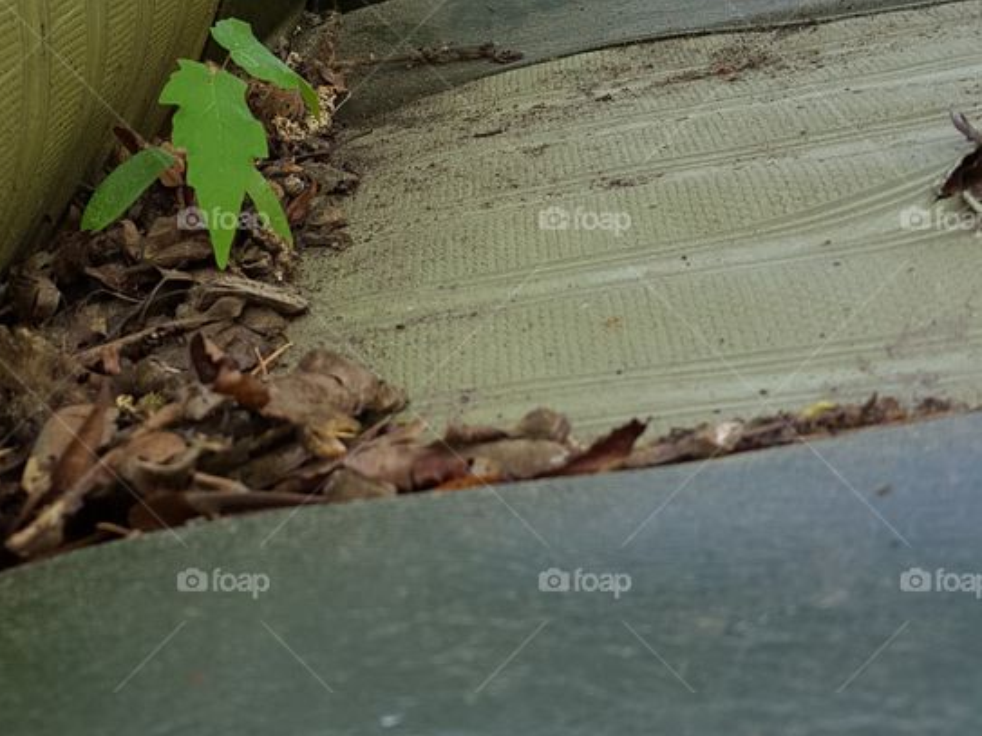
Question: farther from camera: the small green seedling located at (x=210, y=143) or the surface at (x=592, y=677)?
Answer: That's the small green seedling located at (x=210, y=143).

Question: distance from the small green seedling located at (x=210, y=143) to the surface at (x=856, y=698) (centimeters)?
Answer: The distance is about 49.5 cm.

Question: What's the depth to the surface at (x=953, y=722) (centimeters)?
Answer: That's 98.0 cm.

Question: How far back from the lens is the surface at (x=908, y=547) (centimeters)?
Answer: It's about 104.6 cm away.

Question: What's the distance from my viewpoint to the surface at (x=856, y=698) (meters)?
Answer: Approximately 0.989 m.

